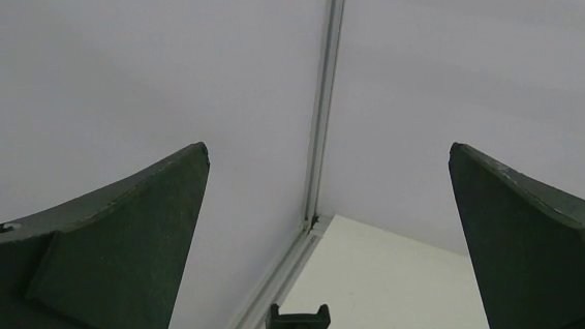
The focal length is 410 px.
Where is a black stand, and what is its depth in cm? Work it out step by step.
Position in the image: (298, 323)
Edges: (266, 325), (329, 325)
Size in pixels = 329 - 266 = 63 px
Actual size: about 7.4 cm
Depth = focal length * actual size / size in pixels = 410 * 7.4 / 63 = 48.2 cm
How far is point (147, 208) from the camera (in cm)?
10.0
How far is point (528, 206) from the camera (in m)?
0.089
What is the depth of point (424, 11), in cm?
75.4
